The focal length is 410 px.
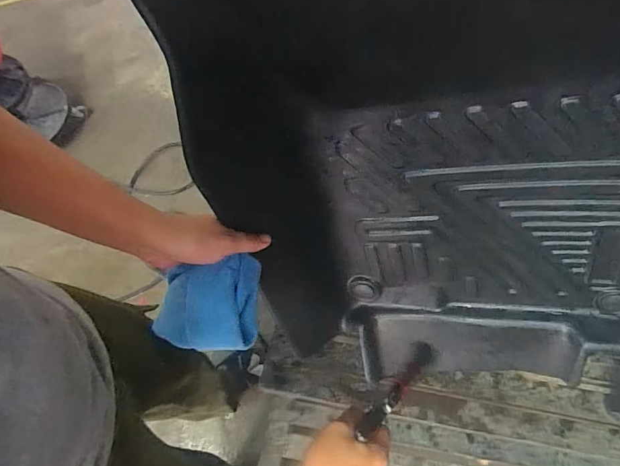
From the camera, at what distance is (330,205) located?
625 millimetres

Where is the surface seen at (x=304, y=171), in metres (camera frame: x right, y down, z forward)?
(-0.006, -0.090, 0.590)

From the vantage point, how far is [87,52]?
188.1 centimetres

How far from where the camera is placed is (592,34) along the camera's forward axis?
32.4 cm

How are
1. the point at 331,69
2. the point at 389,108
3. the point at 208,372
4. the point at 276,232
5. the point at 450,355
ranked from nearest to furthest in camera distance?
the point at 331,69, the point at 389,108, the point at 276,232, the point at 450,355, the point at 208,372

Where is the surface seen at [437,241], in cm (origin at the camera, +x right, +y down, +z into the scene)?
(20.1, 1.3, 62.1)

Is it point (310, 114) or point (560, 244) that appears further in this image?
point (560, 244)

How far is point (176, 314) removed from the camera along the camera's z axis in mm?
515

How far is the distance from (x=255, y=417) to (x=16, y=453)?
106.0 centimetres

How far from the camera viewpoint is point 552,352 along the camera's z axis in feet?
2.176

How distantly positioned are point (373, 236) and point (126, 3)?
1.808 meters

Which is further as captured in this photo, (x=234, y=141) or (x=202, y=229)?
(x=234, y=141)

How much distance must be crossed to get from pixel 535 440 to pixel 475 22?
72.8 centimetres

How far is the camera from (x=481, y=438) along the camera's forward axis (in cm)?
97.6

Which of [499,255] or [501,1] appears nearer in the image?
[501,1]

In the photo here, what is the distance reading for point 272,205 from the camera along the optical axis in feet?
2.125

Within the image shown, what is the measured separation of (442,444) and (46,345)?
91.9cm

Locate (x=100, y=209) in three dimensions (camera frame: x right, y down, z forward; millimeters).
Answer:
(-198, -23, 412)

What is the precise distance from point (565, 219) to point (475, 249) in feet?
0.447

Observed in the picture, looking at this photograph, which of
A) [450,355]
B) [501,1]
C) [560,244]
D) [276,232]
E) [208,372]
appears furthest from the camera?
[208,372]

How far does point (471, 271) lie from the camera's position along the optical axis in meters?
0.654

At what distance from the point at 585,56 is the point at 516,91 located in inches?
2.85

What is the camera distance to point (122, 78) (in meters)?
1.784
